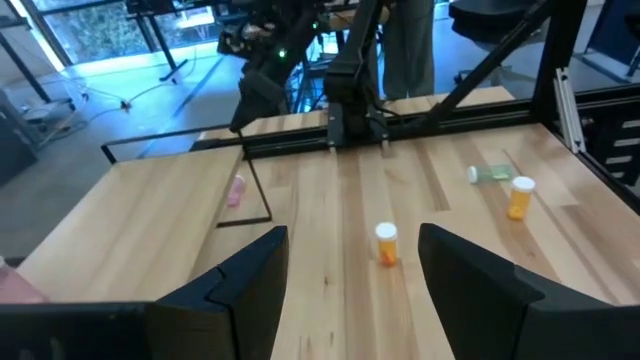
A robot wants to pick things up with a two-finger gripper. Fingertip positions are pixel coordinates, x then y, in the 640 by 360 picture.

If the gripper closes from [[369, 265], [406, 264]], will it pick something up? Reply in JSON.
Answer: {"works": false, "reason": "misses"}

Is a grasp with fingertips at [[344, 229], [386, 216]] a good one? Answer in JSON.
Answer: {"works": false, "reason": "misses"}

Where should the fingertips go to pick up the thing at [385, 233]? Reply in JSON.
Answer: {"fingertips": [[369, 246], [404, 245]]}

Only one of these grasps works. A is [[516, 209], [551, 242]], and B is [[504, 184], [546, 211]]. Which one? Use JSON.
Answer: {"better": "B", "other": "misses"}

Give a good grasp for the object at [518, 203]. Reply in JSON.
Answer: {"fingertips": [[502, 192], [536, 207]]}

